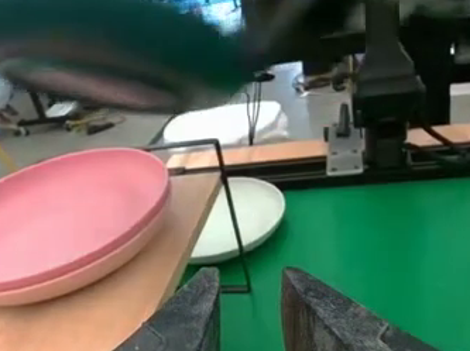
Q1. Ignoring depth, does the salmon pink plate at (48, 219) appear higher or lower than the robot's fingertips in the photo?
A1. Higher.

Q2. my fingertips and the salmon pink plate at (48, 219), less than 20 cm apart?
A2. Nope.

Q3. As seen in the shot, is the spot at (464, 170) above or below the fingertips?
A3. Above.

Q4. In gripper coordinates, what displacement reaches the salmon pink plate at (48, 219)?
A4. Left by 14.7 cm / down by 7.8 cm / forward by 26.2 cm.

